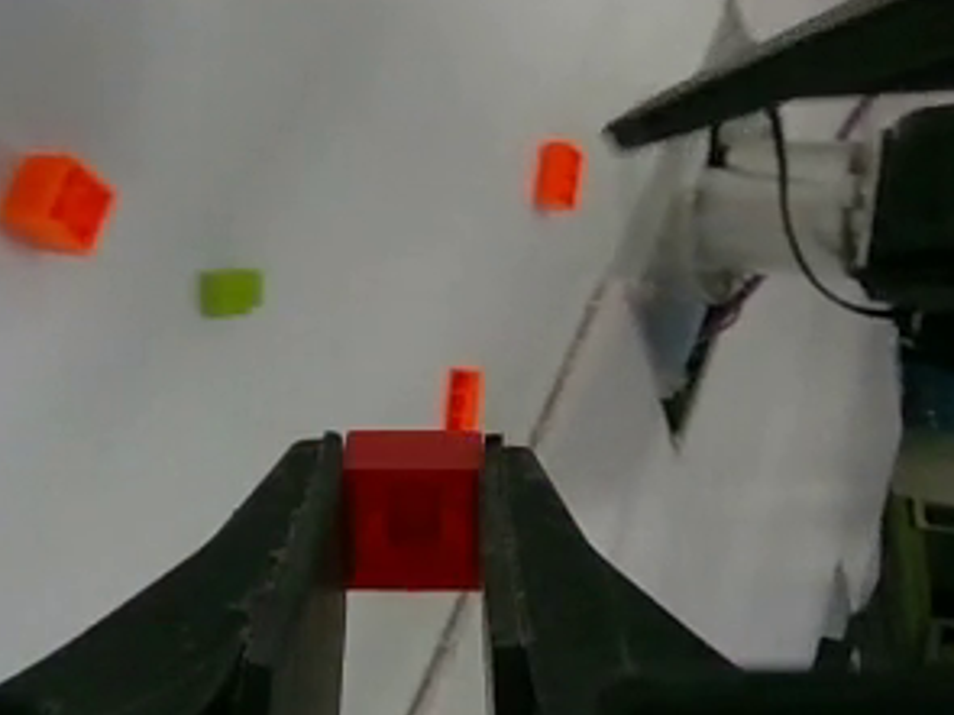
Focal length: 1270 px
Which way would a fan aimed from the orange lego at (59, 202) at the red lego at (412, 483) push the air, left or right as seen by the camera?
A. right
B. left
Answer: A
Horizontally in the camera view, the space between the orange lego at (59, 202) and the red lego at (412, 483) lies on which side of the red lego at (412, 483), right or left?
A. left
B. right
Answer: A
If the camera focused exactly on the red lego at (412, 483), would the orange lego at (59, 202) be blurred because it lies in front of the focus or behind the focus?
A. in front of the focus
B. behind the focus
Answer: B
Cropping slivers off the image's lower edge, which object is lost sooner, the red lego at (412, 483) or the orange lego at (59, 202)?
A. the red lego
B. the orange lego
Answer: A
